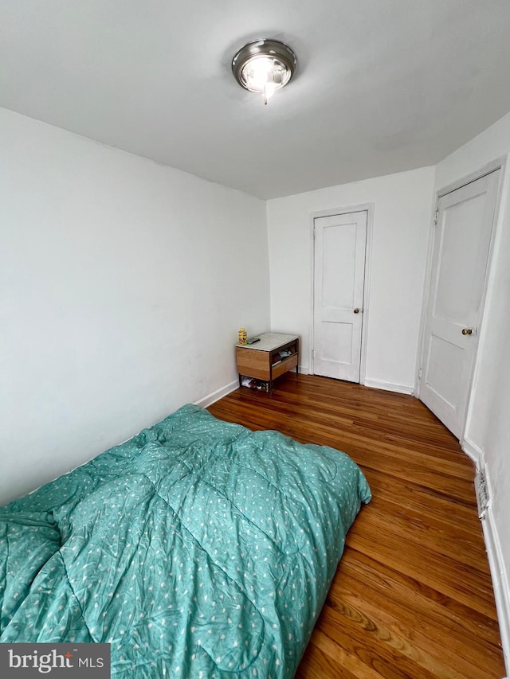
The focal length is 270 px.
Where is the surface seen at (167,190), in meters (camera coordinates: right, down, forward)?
(-0.77, -1.32, 2.38)

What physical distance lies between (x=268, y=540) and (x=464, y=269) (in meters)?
2.41

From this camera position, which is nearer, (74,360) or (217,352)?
(74,360)

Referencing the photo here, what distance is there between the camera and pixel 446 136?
1.99 meters

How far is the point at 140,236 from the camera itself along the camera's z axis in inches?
87.4

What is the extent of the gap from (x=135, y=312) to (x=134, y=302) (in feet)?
0.26

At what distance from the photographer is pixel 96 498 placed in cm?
136

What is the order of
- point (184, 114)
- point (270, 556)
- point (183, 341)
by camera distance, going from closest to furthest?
point (270, 556) < point (184, 114) < point (183, 341)

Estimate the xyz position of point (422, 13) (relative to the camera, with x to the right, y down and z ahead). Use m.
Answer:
(0.63, -1.23, 1.02)

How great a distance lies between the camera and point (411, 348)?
2992 mm

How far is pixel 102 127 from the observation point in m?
1.73

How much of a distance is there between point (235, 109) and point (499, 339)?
87.6 inches

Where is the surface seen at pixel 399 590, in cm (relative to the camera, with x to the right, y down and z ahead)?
(66, 115, 123)

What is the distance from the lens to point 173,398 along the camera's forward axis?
2645 millimetres

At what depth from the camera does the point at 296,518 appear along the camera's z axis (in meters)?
1.25

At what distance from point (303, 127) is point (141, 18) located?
1.10 metres

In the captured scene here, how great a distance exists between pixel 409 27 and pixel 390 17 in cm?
11

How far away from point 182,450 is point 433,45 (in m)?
2.43

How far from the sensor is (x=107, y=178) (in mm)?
1972

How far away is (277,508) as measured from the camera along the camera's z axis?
1287 mm

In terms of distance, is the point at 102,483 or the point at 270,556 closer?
the point at 270,556

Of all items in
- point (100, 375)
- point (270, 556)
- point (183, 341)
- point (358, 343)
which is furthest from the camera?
point (358, 343)

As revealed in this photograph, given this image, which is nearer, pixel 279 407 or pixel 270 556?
pixel 270 556
